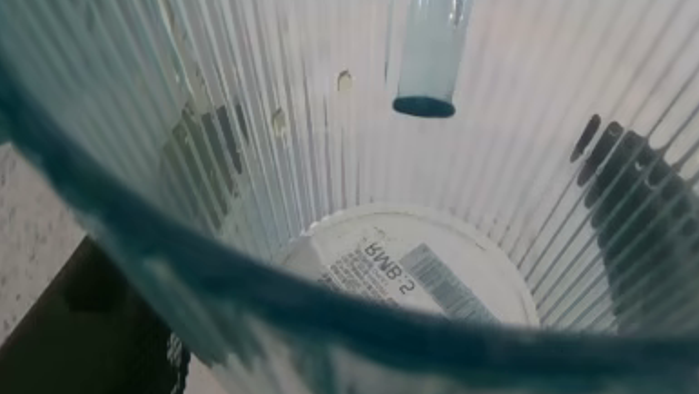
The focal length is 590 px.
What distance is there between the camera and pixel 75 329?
3.01 inches

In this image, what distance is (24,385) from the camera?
0.069 m

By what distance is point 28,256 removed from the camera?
0.282m

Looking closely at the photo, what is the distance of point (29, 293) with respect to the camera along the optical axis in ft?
0.935

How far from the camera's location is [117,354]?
7.4 cm
